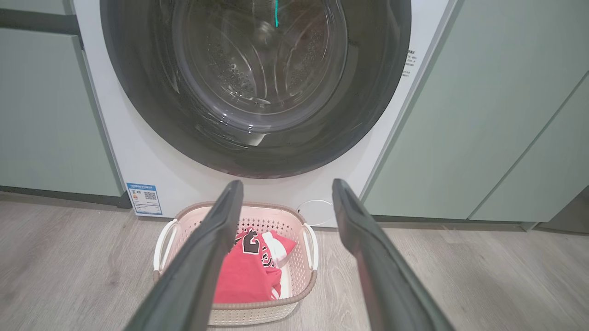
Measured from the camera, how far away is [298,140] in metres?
0.472

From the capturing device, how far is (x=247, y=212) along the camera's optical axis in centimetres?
57.0

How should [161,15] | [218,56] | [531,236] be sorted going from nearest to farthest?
1. [161,15]
2. [218,56]
3. [531,236]

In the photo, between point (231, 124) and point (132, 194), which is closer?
point (231, 124)

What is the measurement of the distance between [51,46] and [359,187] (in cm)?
70.7

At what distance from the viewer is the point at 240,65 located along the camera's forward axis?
1.430 feet

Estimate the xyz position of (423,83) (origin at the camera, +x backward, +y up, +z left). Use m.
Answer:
(-0.463, 0.192, -0.268)

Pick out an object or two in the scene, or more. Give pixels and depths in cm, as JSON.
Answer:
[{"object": "basket", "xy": [313, 271], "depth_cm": 43.9}, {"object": "door", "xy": [368, 114], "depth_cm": 43.7}, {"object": "clothes", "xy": [244, 276], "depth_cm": 44.1}]

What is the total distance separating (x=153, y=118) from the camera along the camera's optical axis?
41.5 cm

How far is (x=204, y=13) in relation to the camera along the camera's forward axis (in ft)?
1.231

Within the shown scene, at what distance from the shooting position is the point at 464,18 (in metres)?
0.392

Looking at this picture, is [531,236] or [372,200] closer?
[372,200]

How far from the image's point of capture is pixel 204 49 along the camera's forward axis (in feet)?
1.351

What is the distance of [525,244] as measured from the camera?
2.839 ft

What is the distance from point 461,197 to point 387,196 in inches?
10.28

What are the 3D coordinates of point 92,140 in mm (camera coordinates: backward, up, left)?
(-483, 78, 450)

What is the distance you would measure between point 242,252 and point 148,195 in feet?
1.066

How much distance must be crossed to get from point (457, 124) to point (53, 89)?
874mm
